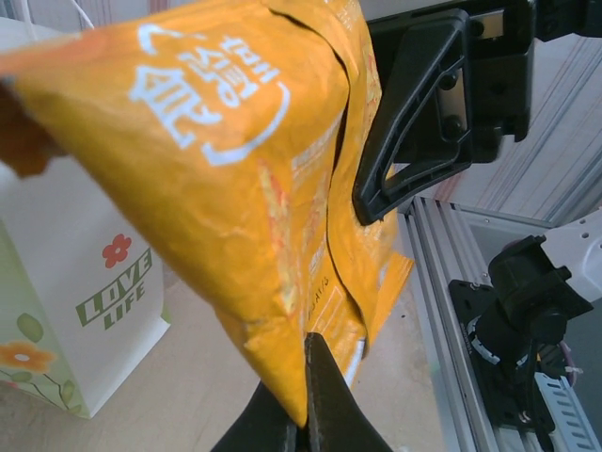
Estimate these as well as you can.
Which sits further from the lens, the point at column 72, row 399 or the point at column 381, row 171? point at column 72, row 399
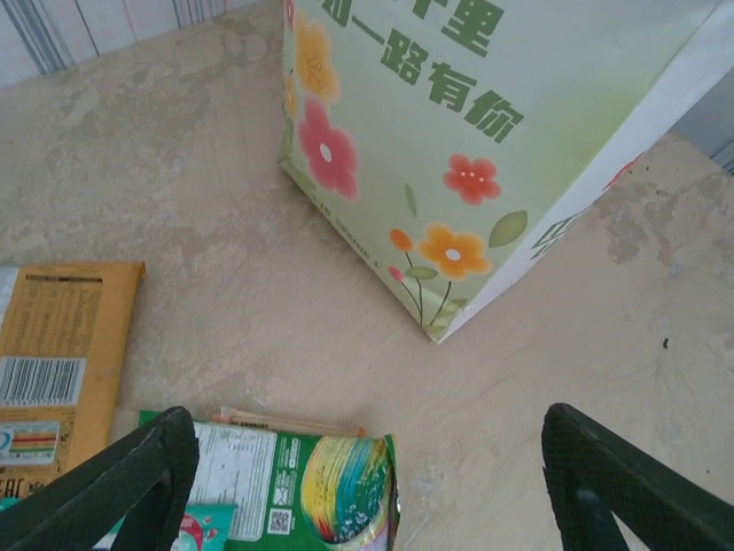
Which sits further from the lens, the point at column 624, row 62 or the point at column 375, row 525? point at column 375, row 525
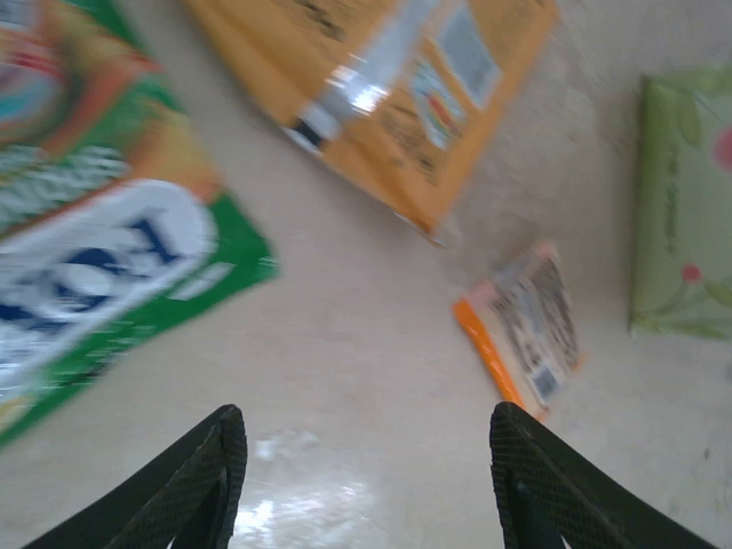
Which sits further from the lens, the point at column 276, row 44 or the point at column 647, row 58? point at column 647, row 58
